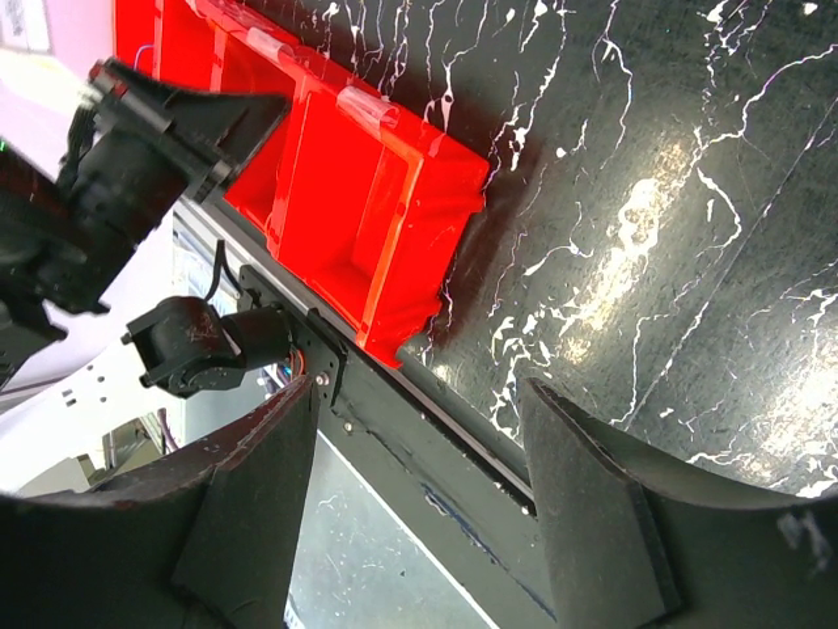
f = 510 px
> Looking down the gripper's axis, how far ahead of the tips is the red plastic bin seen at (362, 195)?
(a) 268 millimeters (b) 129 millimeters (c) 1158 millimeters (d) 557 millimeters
a
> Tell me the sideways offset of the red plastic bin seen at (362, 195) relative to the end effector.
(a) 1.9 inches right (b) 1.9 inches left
b
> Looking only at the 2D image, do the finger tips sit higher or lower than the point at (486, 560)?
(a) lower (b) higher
b
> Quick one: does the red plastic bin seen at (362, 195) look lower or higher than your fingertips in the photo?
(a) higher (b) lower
a
